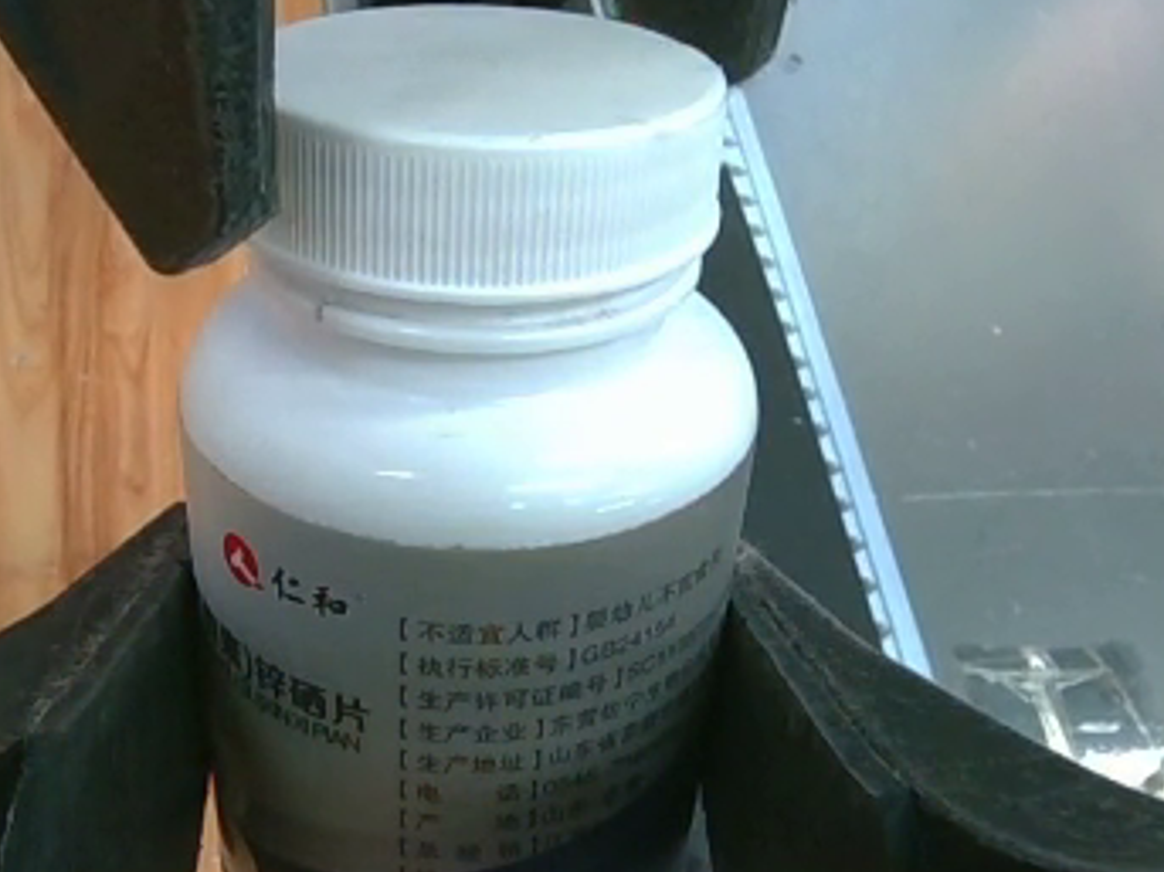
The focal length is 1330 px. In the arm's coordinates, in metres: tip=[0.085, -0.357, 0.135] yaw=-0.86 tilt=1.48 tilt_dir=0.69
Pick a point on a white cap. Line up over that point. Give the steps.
White cap: at (483, 154)
Going straight down, the gripper lands at: (462, 550)
Gap right in the image ≈ -0.017 m
Gap up in the image ≈ -0.008 m, ignoring height (the point only appears above the landing spot because of the viewpoint)
Image right, in the arm's axes = (cos(yaw), sin(yaw)) = (cos(-0.86), sin(-0.86)) = (0.652, -0.758)
Image up, in the arm's axes = (-sin(yaw), cos(yaw)) = (0.758, 0.652)
Move = gap right * image right + gap up * image up = -0.017 * (0.652, -0.758) + (-0.008) * (0.758, 0.652) = (-0.017, 0.008) m
Goal = tip + move = (0.085, -0.357) + (-0.017, 0.008) = (0.068, -0.349) m
Distance to move = sqrt((-0.017)^2 + 0.008^2) = 0.019 m
Already lined up (within 0.02 m)? 0.019 < 0.02, so yes
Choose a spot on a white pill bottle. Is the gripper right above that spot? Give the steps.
White pill bottle: at (473, 398)
Going straight down, the gripper lands at: (462, 550)
Gap right in the image ≈ -0.013 m
Gap up in the image ≈ -0.017 m, ignoring height (the point only appears above the landing spot because of the viewpoint)
Image right, in the arm's axes = (cos(yaw), sin(yaw)) = (cos(-0.86), sin(-0.86)) = (0.652, -0.758)
Image up, in the arm's axes = (-sin(yaw), cos(yaw)) = (0.758, 0.652)
Move = gap right * image right + gap up * image up = -0.013 * (0.652, -0.758) + (-0.017) * (0.758, 0.652) = (-0.021, -0.001) m
Goal = tip + move = (0.085, -0.357) + (-0.021, -0.001) = (0.064, -0.358) m
Distance to move = sqrt((-0.021)^2 + (-0.001)^2) = 0.021 m
Lined up (within 0.02 m)? 0.021 >= 0.02, so no
